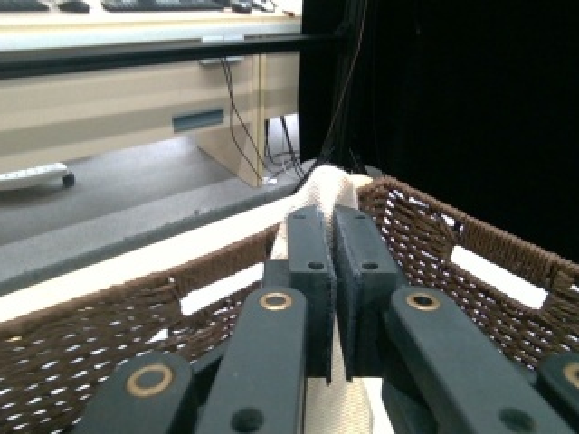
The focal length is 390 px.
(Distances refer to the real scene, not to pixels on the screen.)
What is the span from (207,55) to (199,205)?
74.3 centimetres

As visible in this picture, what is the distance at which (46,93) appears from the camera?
1195 mm

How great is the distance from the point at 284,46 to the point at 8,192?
139.5cm

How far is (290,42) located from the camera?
50.66 inches

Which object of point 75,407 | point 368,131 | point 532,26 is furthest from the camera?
point 368,131

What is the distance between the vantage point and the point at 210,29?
1378mm

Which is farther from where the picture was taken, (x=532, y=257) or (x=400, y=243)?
(x=400, y=243)

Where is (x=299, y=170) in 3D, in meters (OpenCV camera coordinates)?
(0.049, -0.229, 1.956)

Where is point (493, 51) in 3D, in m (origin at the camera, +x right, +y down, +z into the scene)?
(0.600, -0.488, 1.154)

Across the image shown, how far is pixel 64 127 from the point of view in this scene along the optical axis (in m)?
1.276

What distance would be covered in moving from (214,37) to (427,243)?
129.4 centimetres

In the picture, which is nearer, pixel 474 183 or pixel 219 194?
pixel 474 183

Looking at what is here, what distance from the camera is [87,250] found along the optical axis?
143.4cm

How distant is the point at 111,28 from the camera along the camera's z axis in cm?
118.8

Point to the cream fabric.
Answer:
(328,187)

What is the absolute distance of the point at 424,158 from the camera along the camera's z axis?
1455 mm

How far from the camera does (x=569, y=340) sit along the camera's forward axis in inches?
11.45

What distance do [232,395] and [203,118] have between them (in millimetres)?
1607
